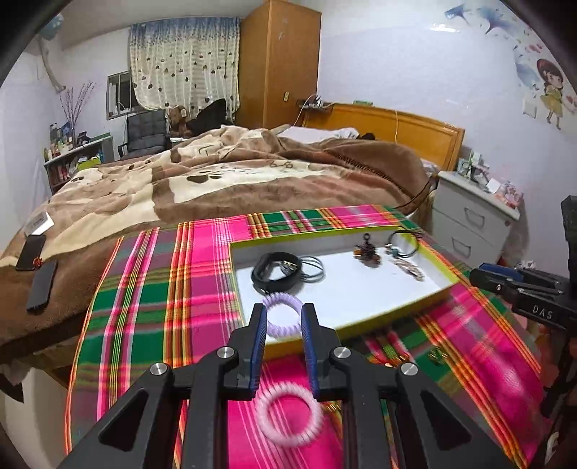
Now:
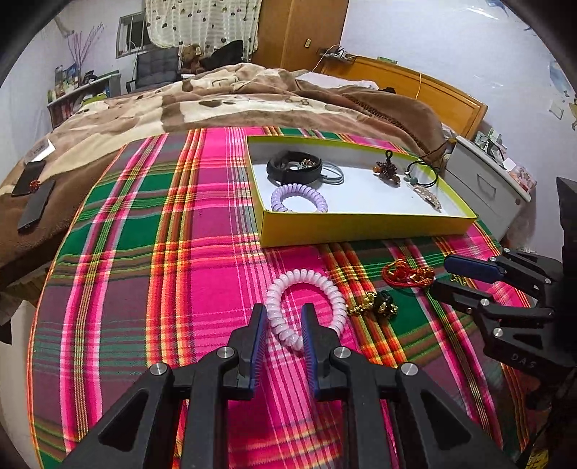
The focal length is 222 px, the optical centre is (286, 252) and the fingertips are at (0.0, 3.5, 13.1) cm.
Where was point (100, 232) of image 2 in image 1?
[112, 346]
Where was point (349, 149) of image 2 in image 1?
[328, 237]
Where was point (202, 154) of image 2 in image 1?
[192, 258]
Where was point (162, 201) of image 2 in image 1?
[162, 315]
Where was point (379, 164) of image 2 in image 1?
[358, 247]
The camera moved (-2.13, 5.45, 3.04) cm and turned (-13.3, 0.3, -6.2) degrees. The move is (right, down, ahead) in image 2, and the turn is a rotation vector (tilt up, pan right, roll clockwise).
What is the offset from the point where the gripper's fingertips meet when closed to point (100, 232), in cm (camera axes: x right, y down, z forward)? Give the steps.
Match in image 1: (112, 346)
Lens distortion: too large to triangulate
Depth ≈ 14.8 cm
Right of the camera ≈ -16.9 cm
Down from the camera ≈ -1.8 cm
Offset = (right, down, depth) - fingertips = (-16.9, -1.8, 14.8) - (0.0, 3.5, 13.1) = (-16.9, -5.3, 1.7) cm
Between the fingers? no
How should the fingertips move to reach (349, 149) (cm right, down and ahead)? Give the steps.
Match in image 1: (328, 237)
Lens distortion: too large to triangulate
Depth ≈ 27.3 cm
Right of the camera ≈ 8.7 cm
Down from the camera ≈ -14.2 cm
Offset = (right, down, depth) - fingertips = (8.7, -14.2, 27.3) - (0.0, 3.5, 13.1) = (8.7, -17.7, 14.2) cm
Between the fingers? no
